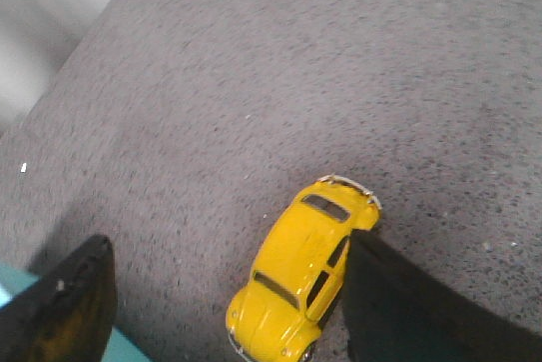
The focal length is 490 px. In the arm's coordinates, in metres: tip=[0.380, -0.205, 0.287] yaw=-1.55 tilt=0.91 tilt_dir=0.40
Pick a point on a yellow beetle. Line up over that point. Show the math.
Yellow beetle: at (297, 270)
Going straight down, the gripper lands at: (355, 354)
Error right in the picture ~ -0.017 m
Error up in the picture ~ 0.035 m
Picture right, in the arm's axes = (cos(yaw), sin(yaw)) = (cos(-1.55), sin(-1.55)) = (0.021, -1.000)
Picture up, in the arm's axes = (-sin(yaw), cos(yaw)) = (1.000, 0.021)
Move = error right * picture right + error up * picture up = -0.017 * (0.021, -1.000) + 0.035 * (1.000, 0.021) = (0.035, 0.018) m
Target = tip + move = (0.380, -0.205) + (0.035, 0.018) = (0.415, -0.187) m
Length of the move = sqrt(0.035**2 + 0.018**2) = 0.039 m
Lined up to begin with (within 0.02 m)? 0.039 >= 0.02, so no
